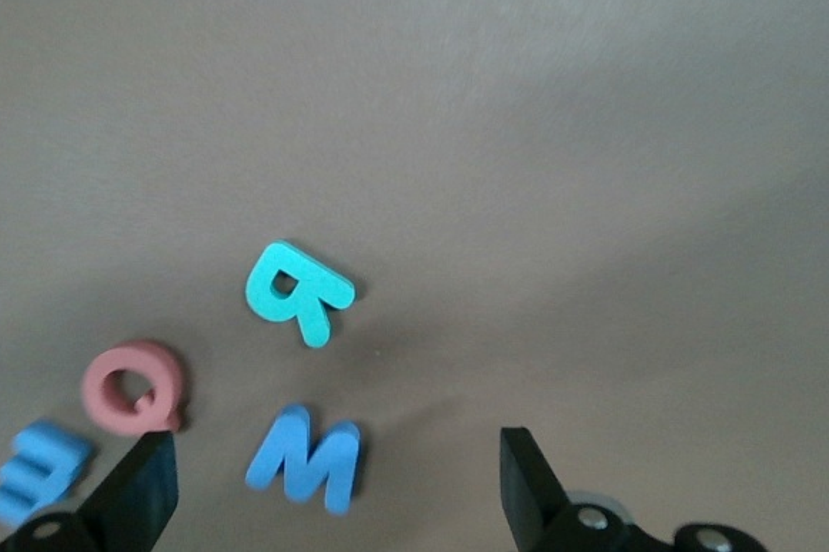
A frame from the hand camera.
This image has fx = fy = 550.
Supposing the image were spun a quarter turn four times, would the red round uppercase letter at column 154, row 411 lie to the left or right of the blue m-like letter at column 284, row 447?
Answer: left
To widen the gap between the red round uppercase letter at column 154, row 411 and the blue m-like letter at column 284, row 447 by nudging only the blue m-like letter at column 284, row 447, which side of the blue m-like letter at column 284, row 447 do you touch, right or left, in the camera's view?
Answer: left
